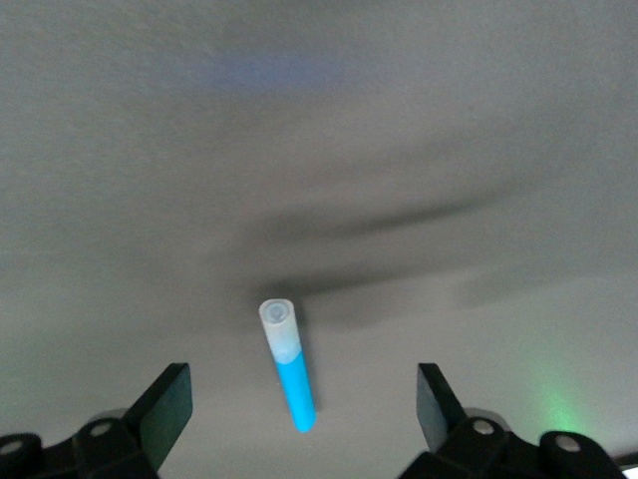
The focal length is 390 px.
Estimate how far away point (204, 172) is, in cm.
13.0
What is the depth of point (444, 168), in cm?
13.4
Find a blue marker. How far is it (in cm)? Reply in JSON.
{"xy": [277, 319], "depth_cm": 17.6}
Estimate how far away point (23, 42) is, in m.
0.100
